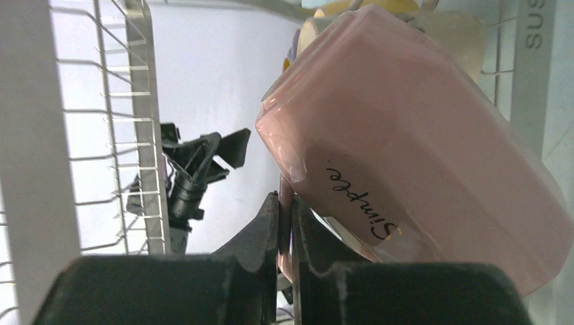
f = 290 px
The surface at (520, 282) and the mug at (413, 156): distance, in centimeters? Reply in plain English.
The 3D distance between the surface at (520, 282) and the mug at (413, 156) comes to 6.0cm.
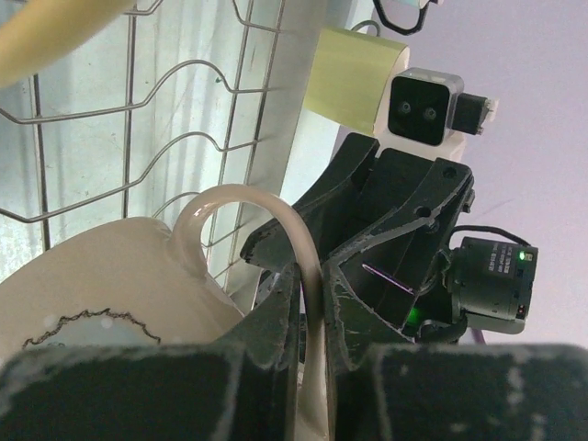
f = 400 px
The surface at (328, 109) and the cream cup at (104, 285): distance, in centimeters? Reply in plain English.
The 3D distance between the surface at (328, 109) and the cream cup at (104, 285) comes to 25.7cm.
